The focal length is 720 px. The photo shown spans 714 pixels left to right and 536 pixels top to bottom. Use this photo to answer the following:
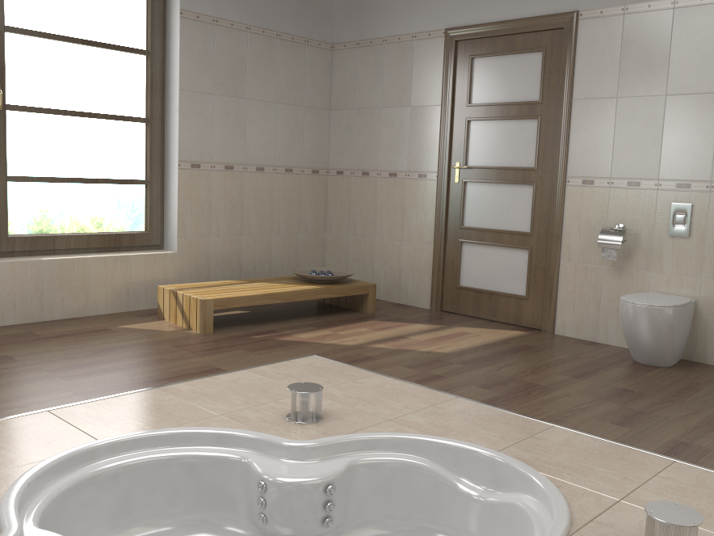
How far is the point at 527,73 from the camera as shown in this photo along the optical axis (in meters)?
4.93

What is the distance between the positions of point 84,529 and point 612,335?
3.36 m

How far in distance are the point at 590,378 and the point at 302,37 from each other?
12.1 ft

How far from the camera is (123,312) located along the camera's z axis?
198 inches

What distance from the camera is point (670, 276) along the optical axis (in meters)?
4.32

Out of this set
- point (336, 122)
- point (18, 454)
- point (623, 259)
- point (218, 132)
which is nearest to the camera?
point (18, 454)

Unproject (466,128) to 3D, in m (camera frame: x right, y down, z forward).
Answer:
(0.81, -1.03, 5.28)

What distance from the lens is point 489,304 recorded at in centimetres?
525

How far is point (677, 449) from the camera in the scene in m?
2.81

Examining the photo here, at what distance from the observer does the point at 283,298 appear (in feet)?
15.8

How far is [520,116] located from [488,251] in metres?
0.99

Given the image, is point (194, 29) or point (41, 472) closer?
point (41, 472)

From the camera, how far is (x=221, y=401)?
10.4 ft

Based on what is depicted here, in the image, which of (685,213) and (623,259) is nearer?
(685,213)

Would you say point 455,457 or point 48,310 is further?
point 48,310

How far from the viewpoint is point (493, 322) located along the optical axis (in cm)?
518

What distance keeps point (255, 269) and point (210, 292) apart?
1167 millimetres

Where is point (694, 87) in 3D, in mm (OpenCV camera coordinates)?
(1969, -1052, 4153)

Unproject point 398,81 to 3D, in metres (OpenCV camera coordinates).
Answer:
(0.33, -1.48, 5.68)

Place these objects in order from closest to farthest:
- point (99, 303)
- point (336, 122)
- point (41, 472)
1. point (41, 472)
2. point (99, 303)
3. point (336, 122)

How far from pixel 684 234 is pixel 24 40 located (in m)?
4.24

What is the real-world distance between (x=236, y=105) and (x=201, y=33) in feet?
1.91

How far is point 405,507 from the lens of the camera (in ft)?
9.02
